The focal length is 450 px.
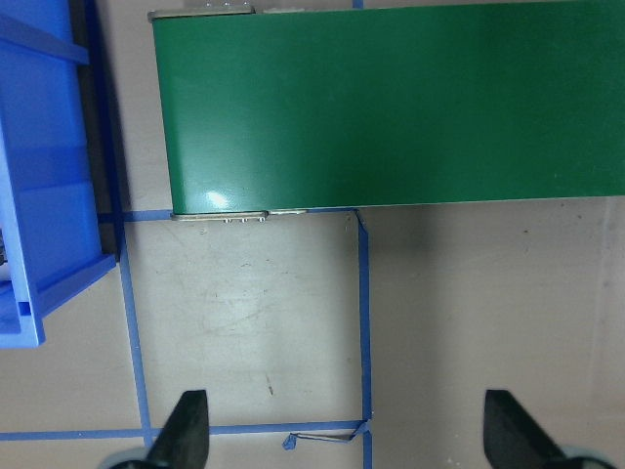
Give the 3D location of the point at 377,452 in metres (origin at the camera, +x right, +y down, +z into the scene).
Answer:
(0.069, 0.239, 0.499)

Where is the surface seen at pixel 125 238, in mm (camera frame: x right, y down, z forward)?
(-188, 3, 450)

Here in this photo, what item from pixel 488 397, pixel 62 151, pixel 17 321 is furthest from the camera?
pixel 62 151

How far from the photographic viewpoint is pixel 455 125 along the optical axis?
1.172 ft

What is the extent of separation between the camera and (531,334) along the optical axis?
1.542 feet

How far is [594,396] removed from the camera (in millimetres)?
485

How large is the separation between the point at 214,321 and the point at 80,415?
0.610 ft

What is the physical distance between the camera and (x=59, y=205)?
376 millimetres

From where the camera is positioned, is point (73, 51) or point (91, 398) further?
point (91, 398)

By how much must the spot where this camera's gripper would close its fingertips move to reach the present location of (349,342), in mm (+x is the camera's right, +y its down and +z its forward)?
(23, 53, 312)

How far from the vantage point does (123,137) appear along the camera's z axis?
0.429 meters

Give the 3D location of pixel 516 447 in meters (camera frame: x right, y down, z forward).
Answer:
(0.054, 0.057, 0.122)

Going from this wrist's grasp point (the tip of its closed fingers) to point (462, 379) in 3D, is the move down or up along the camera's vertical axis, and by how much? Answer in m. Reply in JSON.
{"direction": "down", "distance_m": 0.095}

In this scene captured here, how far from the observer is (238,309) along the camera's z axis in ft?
1.526

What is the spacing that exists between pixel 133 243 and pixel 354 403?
0.930 ft

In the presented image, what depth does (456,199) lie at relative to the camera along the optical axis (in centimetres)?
36.7

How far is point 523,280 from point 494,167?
15.4cm

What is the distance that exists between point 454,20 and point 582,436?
454 millimetres

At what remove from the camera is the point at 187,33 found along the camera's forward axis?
1.131ft

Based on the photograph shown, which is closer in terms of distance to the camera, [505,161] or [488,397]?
[488,397]

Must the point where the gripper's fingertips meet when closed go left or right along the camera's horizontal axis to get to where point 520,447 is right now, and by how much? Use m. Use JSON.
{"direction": "right", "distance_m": 0.042}

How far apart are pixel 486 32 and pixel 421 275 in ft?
0.740

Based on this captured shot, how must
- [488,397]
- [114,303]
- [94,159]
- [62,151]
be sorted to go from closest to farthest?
[488,397], [62,151], [94,159], [114,303]

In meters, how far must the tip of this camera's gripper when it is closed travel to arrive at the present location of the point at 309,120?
0.248

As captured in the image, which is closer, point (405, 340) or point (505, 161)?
point (505, 161)

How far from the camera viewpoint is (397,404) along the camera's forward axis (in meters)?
0.487

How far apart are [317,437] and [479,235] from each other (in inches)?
10.87
